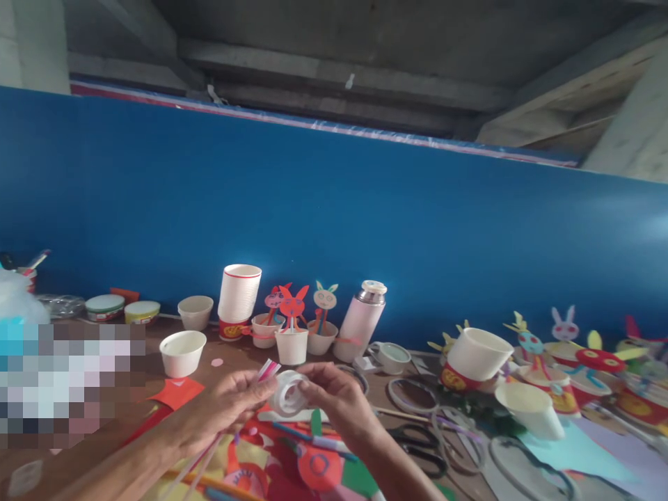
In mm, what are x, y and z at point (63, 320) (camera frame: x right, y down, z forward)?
(-584, 202, 395)

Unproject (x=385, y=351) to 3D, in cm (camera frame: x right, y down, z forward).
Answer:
(10.9, 29.5, 49.9)

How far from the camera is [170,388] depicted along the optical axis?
319mm

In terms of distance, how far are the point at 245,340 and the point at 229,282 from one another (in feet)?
0.65

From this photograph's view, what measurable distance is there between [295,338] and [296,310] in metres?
0.07

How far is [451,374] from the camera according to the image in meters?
0.46

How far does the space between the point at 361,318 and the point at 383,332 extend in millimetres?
192

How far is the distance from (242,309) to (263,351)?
0.447 ft

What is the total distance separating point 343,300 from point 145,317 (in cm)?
46.4

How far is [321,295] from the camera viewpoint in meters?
0.49

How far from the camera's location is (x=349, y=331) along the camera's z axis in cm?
46.7

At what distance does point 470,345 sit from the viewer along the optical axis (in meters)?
0.45

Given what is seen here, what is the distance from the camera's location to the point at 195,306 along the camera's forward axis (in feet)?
1.42

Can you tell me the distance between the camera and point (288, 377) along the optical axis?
268mm

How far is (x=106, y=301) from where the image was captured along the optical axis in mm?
425

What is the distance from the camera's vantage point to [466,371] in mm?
442

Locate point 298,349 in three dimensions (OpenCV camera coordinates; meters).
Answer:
(-0.073, 0.260, 0.424)
